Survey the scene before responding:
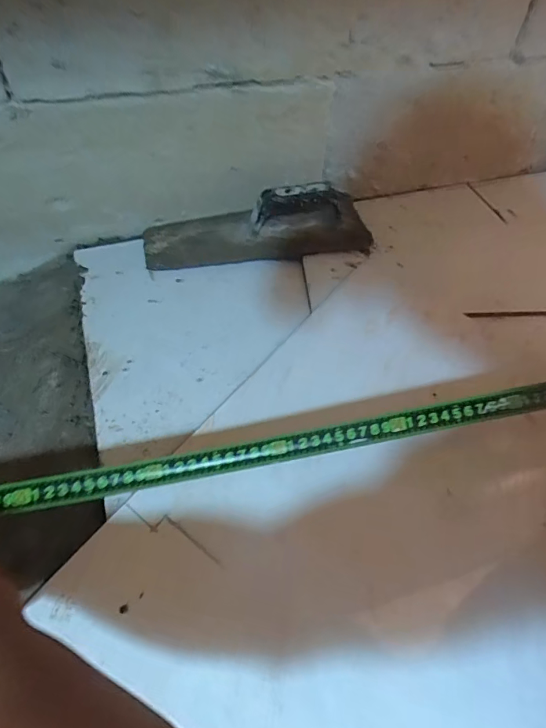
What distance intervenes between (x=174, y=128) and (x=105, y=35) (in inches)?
4.63

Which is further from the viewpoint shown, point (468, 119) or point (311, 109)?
point (468, 119)

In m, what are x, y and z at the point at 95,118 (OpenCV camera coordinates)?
(-0.197, -0.273, 0.501)

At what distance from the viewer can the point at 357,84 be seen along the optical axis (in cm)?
54.5

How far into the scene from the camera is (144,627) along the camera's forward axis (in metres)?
0.334

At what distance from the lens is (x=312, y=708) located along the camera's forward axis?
31.4 cm

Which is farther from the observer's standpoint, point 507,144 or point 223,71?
point 507,144

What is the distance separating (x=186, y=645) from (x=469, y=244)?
24.04 inches

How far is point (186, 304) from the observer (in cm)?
54.7

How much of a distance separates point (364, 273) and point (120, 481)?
38.6 centimetres

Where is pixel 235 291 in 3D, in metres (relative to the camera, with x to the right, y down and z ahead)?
(-0.047, -0.091, 0.565)

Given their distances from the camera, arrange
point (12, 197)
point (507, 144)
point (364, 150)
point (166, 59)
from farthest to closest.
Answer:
point (507, 144), point (364, 150), point (12, 197), point (166, 59)

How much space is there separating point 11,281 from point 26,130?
20.4 centimetres

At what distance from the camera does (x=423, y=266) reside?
597 millimetres

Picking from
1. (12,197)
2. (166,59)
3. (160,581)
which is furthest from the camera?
(12,197)

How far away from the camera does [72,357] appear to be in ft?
1.750

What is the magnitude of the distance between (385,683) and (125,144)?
23.22 inches

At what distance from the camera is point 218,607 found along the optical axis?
347mm

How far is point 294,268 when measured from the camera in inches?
23.42

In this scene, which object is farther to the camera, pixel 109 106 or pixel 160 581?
pixel 109 106

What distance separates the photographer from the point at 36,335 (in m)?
0.554

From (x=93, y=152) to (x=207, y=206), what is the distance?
0.512 ft

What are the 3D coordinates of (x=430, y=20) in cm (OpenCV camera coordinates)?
(16.9, -36.7, 47.7)
